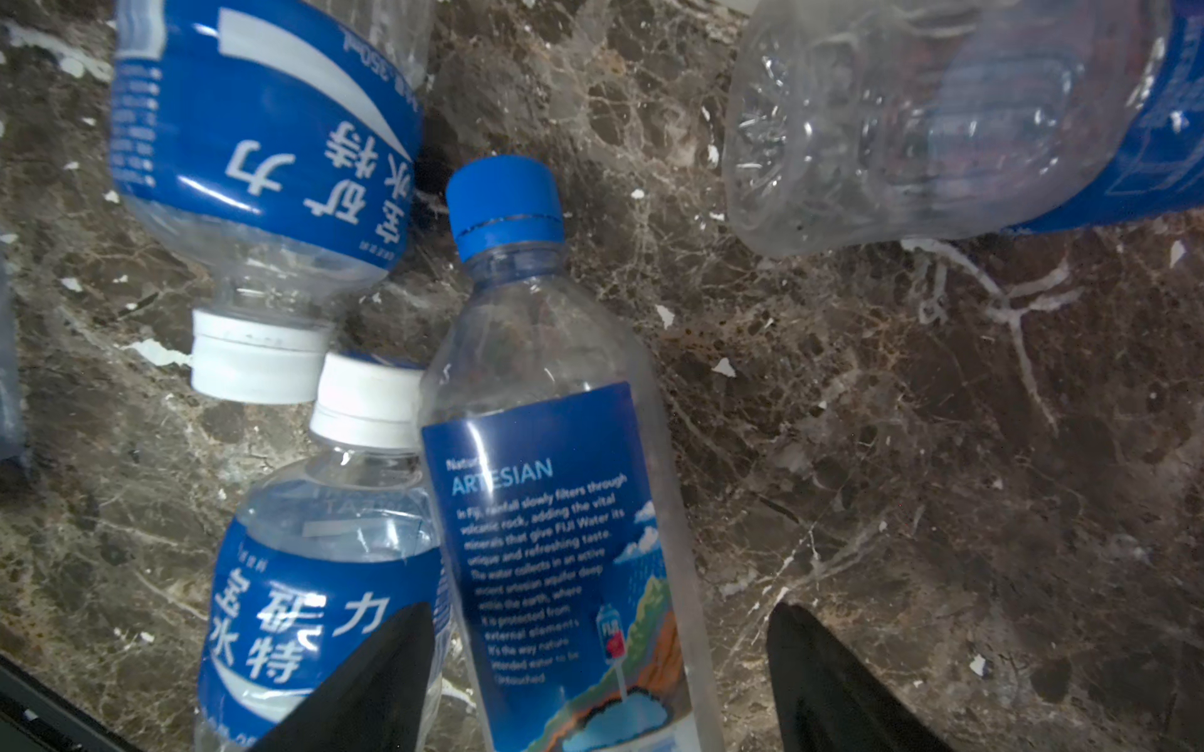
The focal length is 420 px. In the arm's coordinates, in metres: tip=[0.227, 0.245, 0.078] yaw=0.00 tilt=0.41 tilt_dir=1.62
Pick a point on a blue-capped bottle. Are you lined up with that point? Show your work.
Blue-capped bottle: pixel (545, 429)
Where the gripper would land: (592, 630)
Offset right in the image ≈ -0.010 m
Offset up in the image ≈ 0.042 m
Image right, in the arm's axes = (cos(yaw), sin(yaw)) = (cos(0.00), sin(0.00)) = (1.000, 0.000)
Image up, in the arm's axes = (-sin(yaw), cos(yaw)) = (0.000, 1.000)
Move = offset right × image right + offset up × image up = -0.010 × (1.000, 0.000) + 0.042 × (0.000, 1.000) = (-0.010, 0.042) m
New position = tip + move = (0.227, 0.245) + (-0.010, 0.042) = (0.217, 0.287) m
Distance to move = √((-0.010)² + 0.042²) = 0.043 m
Lined up (within 0.02 m)? 0.043 ≥ 0.02, so no
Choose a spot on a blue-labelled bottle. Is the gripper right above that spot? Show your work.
Blue-labelled bottle: pixel (328, 557)
Where the gripper would land: (592, 630)
Offset right in the image ≈ -0.063 m
Offset up in the image ≈ 0.013 m
Image right, in the arm's axes = (cos(yaw), sin(yaw)) = (cos(0.00), sin(0.00)) = (1.000, 0.000)
Image up, in the arm's axes = (-sin(yaw), cos(yaw)) = (0.000, 1.000)
Move = offset right × image right + offset up × image up = -0.063 × (1.000, 0.000) + 0.013 × (0.000, 1.000) = (-0.063, 0.013) m
New position = tip + move = (0.227, 0.245) + (-0.063, 0.013) = (0.164, 0.258) m
Distance to move = √((-0.063)² + 0.013²) = 0.064 m
Lined up (within 0.02 m)? 0.064 ≥ 0.02, so no
